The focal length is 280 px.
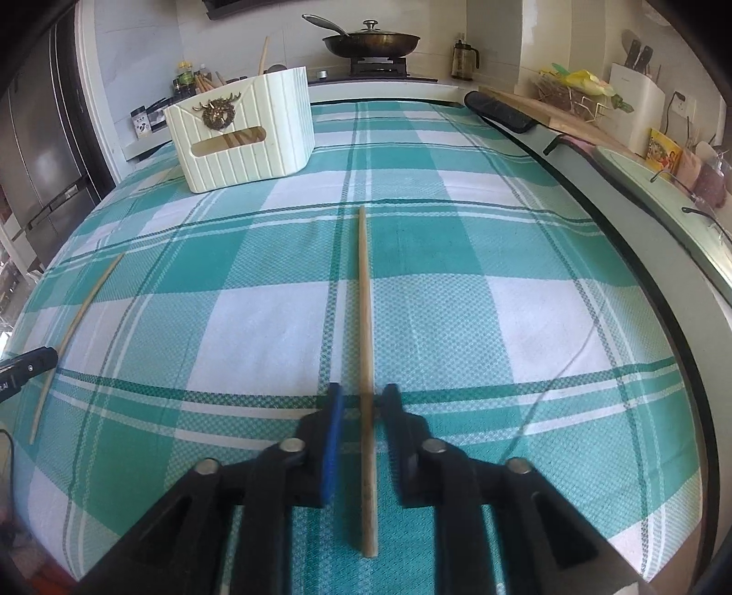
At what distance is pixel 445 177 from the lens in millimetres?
263

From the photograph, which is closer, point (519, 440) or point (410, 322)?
point (519, 440)

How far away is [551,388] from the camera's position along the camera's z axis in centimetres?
12.1

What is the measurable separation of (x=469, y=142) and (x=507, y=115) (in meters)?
0.12

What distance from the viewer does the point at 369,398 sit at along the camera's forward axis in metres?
0.13

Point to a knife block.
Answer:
[636, 105]

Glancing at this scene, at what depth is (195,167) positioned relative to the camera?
25.5cm

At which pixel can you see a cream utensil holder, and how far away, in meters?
(242, 137), 0.235 meters

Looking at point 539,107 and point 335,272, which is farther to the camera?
point 539,107

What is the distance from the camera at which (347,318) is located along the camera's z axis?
0.16 metres

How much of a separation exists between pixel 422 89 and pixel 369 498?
79.4 cm

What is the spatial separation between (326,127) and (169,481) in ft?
1.69

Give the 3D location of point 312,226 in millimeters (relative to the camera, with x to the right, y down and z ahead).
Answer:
(-39, -73, 215)

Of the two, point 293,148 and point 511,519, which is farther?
point 293,148

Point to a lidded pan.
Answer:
(370, 44)

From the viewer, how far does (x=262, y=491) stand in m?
0.06

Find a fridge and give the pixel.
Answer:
(36, 151)

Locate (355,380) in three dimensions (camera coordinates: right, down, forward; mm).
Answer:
(-3, 31, 135)

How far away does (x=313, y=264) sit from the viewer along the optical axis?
0.612 feet

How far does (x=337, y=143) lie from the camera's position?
344mm

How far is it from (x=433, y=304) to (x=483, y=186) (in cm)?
18.1
